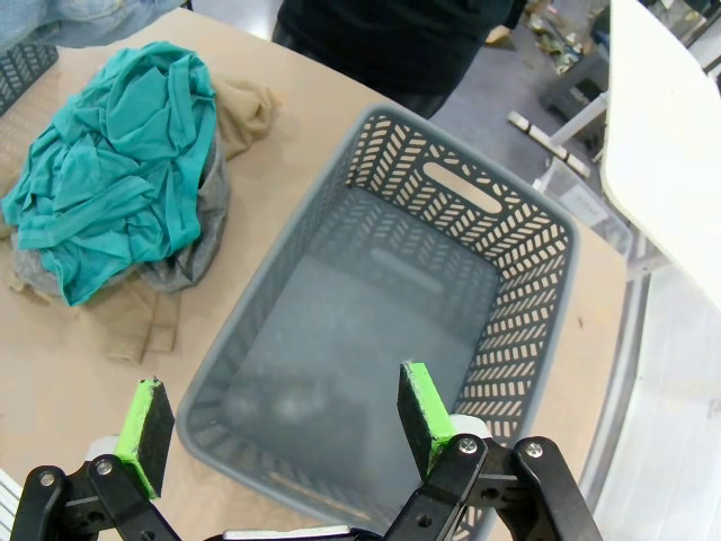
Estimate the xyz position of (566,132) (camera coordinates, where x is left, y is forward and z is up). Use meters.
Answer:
(-0.934, 1.619, 0.671)

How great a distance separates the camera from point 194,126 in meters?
0.333

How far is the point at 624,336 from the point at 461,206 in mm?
1696

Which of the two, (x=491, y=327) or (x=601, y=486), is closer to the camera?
(x=491, y=327)

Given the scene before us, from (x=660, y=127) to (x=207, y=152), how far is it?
92.1 centimetres

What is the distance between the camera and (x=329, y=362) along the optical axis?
1.216ft

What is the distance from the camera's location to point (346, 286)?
395 millimetres

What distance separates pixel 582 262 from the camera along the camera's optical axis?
1.594 feet

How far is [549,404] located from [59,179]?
1.780 ft

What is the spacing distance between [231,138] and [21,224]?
229 millimetres

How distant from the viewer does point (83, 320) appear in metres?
0.306

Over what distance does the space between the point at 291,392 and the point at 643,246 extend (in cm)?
209.0

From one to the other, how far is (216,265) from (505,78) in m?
2.045

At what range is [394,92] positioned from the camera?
628 mm

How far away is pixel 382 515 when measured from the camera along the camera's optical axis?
0.299 metres

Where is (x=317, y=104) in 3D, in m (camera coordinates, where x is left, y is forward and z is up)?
(0.052, 0.453, 0.208)

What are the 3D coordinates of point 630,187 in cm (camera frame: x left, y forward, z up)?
(-46.5, 58.7, 15.9)

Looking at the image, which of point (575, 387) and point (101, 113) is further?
point (575, 387)

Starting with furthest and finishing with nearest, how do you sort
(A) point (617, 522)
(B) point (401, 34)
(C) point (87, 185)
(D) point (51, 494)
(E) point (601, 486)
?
(E) point (601, 486) → (A) point (617, 522) → (B) point (401, 34) → (C) point (87, 185) → (D) point (51, 494)

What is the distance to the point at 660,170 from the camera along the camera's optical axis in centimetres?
64.0

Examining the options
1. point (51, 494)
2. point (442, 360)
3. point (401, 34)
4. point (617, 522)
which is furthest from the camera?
point (617, 522)

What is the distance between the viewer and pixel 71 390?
30.5 centimetres

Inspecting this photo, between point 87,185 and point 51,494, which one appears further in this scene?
point 87,185
